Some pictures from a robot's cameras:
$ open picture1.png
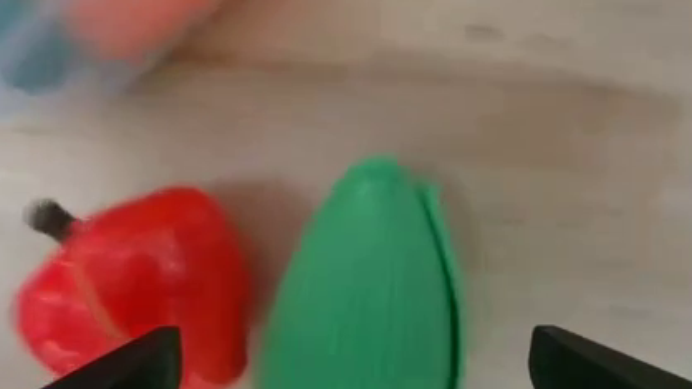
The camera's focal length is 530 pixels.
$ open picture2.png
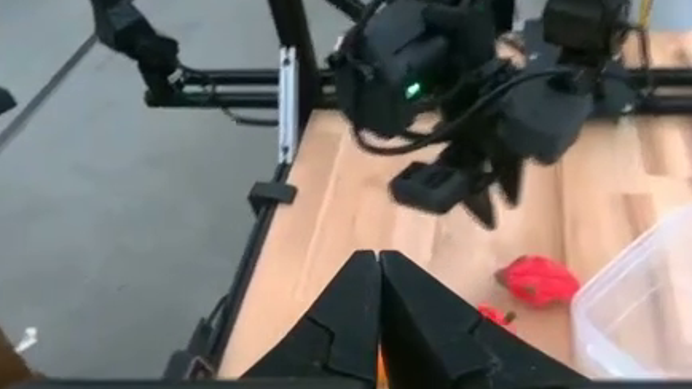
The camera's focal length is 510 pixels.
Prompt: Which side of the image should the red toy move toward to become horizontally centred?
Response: Left

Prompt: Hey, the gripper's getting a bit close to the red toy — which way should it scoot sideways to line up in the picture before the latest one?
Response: Left

